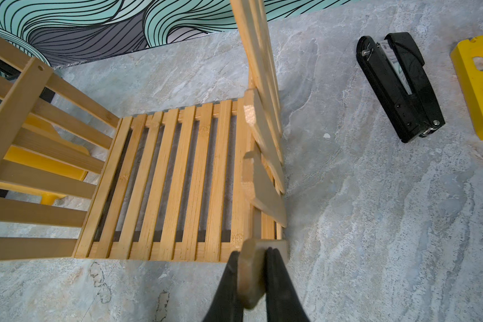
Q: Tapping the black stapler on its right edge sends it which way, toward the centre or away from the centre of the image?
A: Toward the centre
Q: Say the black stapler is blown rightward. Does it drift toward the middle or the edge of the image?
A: The edge
